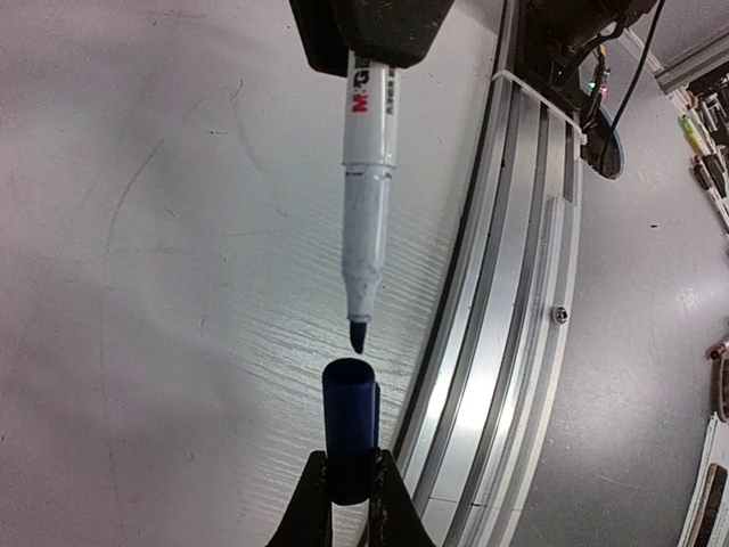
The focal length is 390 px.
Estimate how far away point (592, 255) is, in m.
0.25
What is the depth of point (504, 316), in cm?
20.7
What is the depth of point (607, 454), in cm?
21.7
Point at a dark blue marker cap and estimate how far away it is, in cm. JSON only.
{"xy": [350, 427], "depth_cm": 7.7}
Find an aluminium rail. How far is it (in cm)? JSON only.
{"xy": [513, 342], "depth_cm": 20.5}
